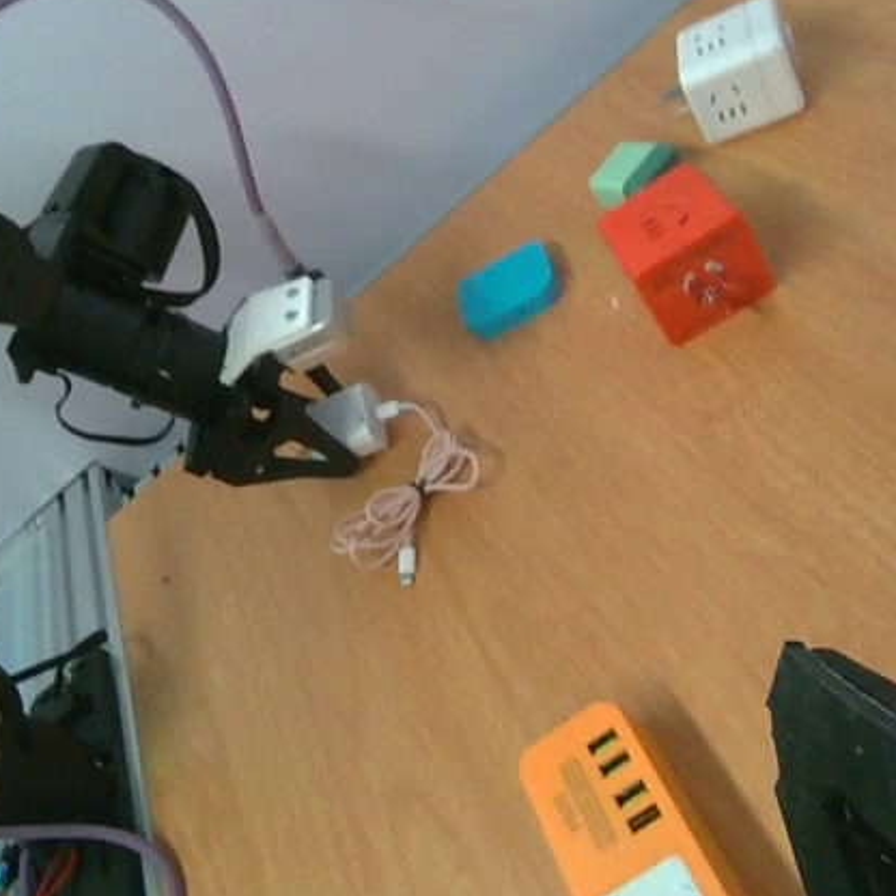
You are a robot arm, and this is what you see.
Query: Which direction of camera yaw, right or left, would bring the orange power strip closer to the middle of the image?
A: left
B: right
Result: B
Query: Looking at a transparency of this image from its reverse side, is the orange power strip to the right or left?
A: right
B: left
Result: B
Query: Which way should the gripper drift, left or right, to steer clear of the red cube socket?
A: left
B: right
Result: A
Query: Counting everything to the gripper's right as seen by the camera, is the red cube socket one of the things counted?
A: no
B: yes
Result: B
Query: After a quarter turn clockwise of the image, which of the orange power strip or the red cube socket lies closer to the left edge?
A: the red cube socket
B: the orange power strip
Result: B
